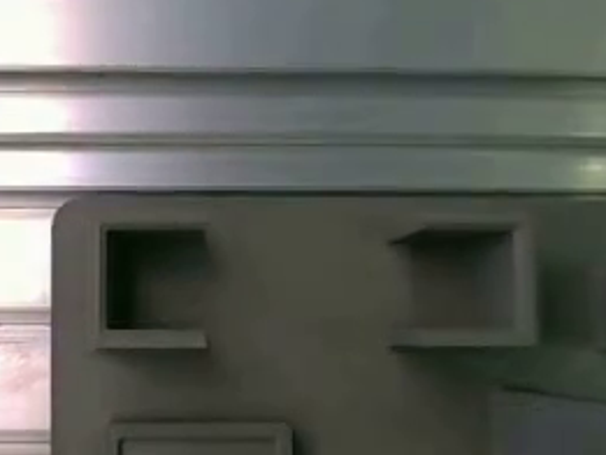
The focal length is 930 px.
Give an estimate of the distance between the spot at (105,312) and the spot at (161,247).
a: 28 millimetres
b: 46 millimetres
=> b: 46 millimetres
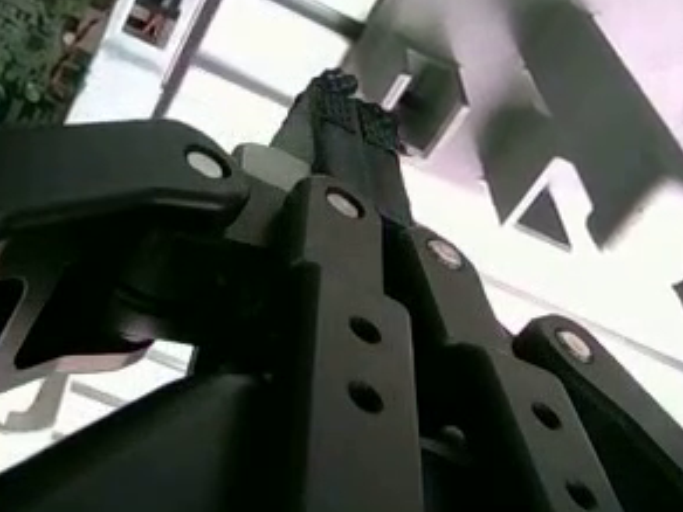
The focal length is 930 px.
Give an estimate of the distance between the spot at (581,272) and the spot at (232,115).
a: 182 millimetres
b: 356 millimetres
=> a: 182 millimetres
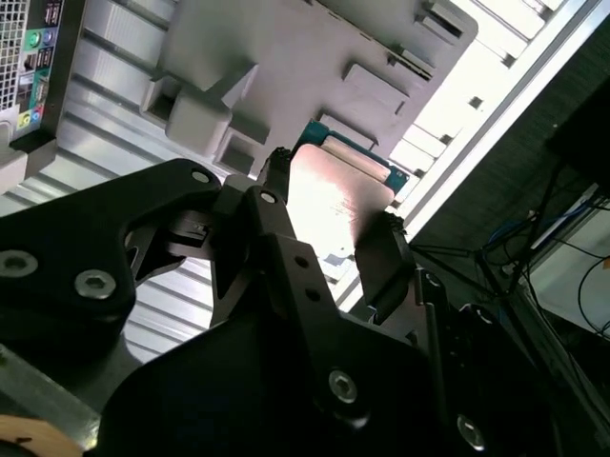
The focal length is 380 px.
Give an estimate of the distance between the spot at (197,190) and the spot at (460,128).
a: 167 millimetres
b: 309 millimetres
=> b: 309 millimetres
